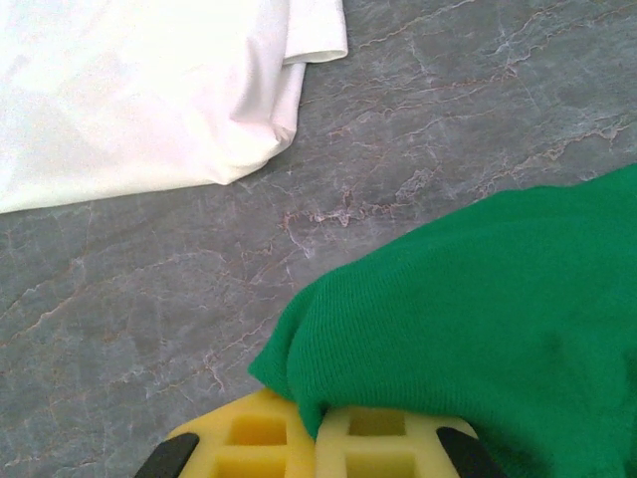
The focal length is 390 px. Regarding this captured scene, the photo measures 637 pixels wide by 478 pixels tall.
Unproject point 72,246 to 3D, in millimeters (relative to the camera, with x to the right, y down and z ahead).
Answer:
(-159, 4, 256)

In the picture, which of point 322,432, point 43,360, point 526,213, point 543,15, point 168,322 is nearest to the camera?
point 322,432

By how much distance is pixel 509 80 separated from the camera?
0.188 meters

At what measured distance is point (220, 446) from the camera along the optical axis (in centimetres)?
6.4

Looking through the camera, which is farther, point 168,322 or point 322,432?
point 168,322

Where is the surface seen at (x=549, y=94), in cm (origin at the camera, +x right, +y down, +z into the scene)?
(11.1, -6.8, 18.2)

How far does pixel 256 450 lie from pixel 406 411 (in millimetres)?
28

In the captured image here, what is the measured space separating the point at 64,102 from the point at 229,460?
0.272 metres

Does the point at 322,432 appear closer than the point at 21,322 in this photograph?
Yes

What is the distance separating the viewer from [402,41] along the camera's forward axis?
20.7 cm

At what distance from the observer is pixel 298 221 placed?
8.30 inches

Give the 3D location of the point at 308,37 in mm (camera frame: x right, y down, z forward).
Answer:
(-3, -109, 209)

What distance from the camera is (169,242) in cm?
23.3

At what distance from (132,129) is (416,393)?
222 mm

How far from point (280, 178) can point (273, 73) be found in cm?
5.6

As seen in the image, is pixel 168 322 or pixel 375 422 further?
pixel 168 322

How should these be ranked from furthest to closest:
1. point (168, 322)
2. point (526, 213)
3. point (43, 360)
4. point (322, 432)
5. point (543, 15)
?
point (43, 360) → point (168, 322) → point (543, 15) → point (526, 213) → point (322, 432)

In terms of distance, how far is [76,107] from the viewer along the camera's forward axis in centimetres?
24.8

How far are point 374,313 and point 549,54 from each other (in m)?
0.179

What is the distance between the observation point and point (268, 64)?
20.6cm

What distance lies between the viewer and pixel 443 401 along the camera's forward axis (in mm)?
75

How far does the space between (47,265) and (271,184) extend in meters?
0.167

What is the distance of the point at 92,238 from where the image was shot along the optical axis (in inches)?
9.89
